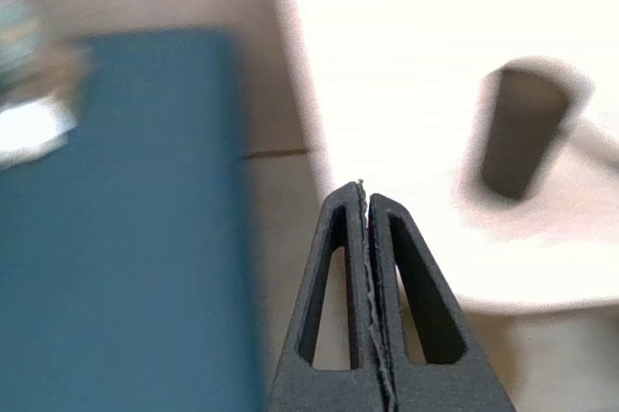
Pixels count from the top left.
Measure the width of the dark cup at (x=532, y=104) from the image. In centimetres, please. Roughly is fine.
Close to 6 cm.
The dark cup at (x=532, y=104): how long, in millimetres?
I'd say 111 mm.
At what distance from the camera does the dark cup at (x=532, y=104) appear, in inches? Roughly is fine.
Estimated at 18 in.
